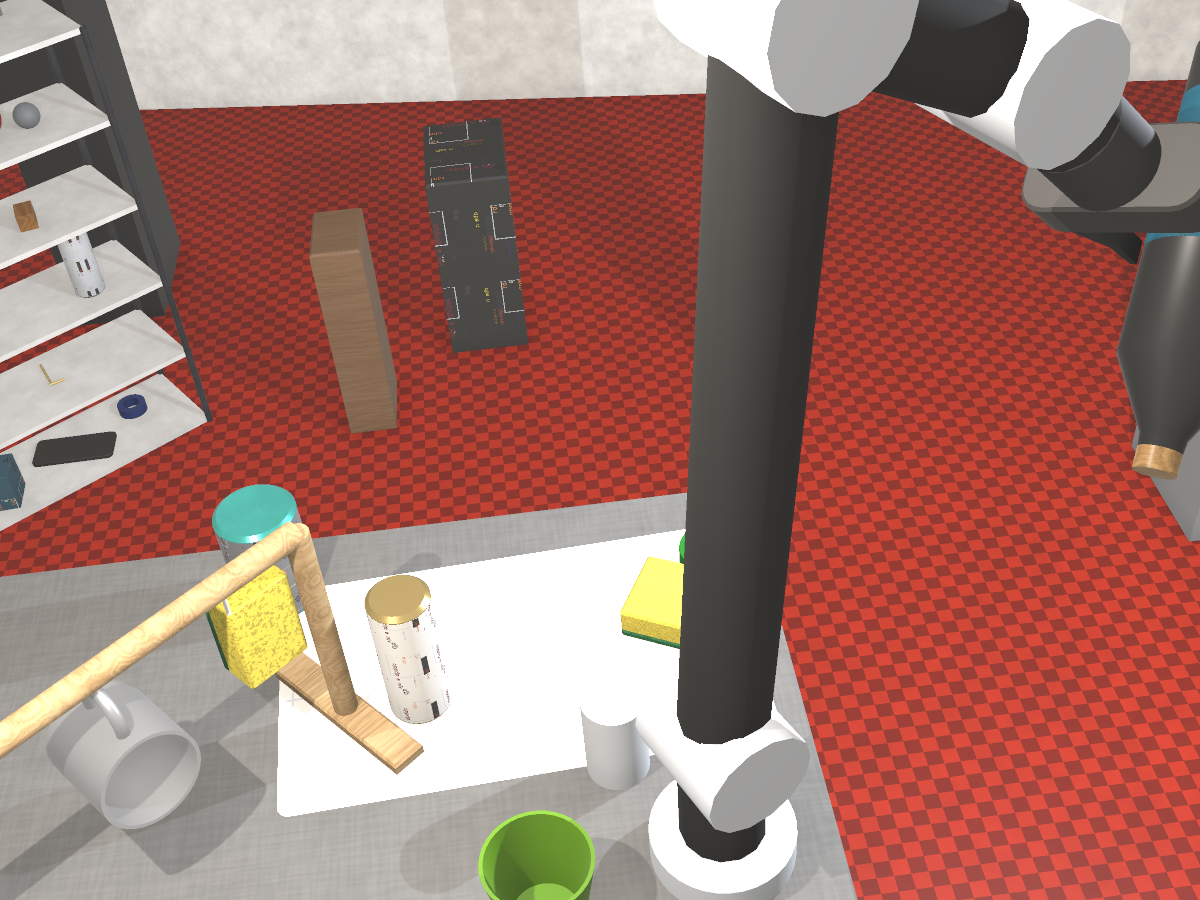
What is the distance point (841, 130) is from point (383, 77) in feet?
3.918

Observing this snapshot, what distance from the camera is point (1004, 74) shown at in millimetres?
733

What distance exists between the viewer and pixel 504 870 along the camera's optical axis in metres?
1.034

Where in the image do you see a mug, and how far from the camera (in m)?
(109, 739), 0.979 m

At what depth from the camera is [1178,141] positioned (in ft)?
2.798

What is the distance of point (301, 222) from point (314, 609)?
7.725 ft

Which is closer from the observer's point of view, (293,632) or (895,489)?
(293,632)

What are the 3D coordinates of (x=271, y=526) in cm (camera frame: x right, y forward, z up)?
(-28.5, 122.2, -6.6)

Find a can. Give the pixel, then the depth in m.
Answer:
(409, 648), 1.122 m

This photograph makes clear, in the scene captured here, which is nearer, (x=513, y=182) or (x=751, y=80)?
(x=751, y=80)

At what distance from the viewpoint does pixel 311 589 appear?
1.083m

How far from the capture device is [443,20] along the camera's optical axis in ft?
11.701

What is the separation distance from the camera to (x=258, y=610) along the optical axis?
41.70 inches

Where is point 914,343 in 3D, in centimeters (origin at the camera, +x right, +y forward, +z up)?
(62.8, 281.6, 21.3)

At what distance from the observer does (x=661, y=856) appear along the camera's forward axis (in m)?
1.041

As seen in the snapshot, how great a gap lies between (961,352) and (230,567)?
6.689 ft

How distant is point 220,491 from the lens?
2617 mm

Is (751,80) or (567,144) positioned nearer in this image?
(751,80)

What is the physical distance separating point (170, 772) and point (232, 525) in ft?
0.835
